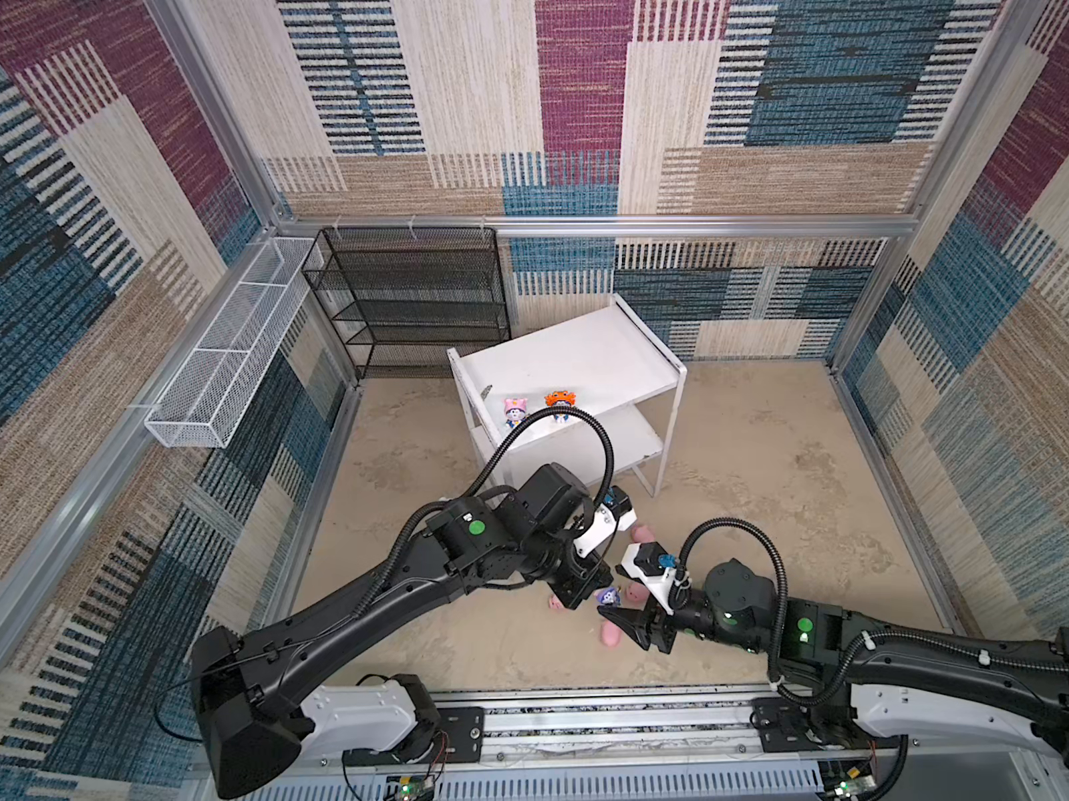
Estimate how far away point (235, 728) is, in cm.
37.3
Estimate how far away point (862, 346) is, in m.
1.179
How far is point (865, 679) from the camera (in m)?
0.534
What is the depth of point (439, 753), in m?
0.729
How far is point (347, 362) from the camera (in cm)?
123.2
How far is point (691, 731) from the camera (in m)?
0.766
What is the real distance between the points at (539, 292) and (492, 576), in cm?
75.3
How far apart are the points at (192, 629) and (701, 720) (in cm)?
77.7
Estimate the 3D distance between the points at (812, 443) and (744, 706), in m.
0.552
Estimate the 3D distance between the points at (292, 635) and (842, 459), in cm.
102.5
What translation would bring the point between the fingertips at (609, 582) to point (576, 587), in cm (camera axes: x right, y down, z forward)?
-4.5, -2.5, -9.2
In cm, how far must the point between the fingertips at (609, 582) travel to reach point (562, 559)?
13.3
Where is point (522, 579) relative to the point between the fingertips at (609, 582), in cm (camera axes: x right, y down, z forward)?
-10.9, -3.2, -8.8
